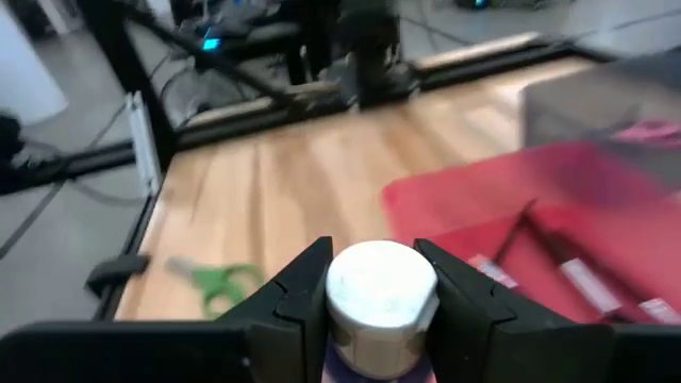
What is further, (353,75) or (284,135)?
(353,75)

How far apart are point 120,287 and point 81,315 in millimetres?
1479

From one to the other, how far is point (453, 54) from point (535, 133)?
15.68 inches

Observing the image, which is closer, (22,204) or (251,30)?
(251,30)

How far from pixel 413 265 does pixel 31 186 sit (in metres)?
0.688

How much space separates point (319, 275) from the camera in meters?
0.079

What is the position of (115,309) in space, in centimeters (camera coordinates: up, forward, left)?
(-10.8, 32.3, 21.2)

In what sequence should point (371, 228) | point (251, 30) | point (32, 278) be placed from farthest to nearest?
point (32, 278) → point (251, 30) → point (371, 228)

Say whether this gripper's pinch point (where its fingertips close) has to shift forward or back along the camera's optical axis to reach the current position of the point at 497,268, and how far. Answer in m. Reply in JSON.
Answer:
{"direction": "forward", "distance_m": 0.174}

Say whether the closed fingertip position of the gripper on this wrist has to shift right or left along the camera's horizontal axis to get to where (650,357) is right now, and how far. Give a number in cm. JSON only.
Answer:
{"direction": "right", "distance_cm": 2.1}

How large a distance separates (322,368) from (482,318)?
44 millimetres

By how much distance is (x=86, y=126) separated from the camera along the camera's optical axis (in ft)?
10.450

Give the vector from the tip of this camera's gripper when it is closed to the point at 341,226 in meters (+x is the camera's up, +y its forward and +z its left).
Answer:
(-0.015, 0.255, 0.010)

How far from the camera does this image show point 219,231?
15.37 inches

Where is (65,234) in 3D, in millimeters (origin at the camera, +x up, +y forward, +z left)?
(-235, 1977, 1586)

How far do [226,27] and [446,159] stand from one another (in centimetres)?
75.1

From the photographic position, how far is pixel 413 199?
30.3 cm

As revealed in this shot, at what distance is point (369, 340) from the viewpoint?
77mm

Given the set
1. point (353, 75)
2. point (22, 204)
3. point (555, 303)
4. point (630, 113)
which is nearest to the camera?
point (555, 303)

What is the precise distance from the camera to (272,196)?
16.82 inches

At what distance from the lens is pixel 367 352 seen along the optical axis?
0.259 ft

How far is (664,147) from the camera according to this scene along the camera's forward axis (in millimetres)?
370

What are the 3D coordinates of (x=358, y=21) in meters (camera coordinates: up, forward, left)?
(0.255, 0.511, -0.025)

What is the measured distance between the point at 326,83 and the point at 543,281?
0.529 meters

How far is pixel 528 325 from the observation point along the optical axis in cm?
5.6

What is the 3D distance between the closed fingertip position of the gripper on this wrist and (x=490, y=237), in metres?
0.242

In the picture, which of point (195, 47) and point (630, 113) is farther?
point (195, 47)
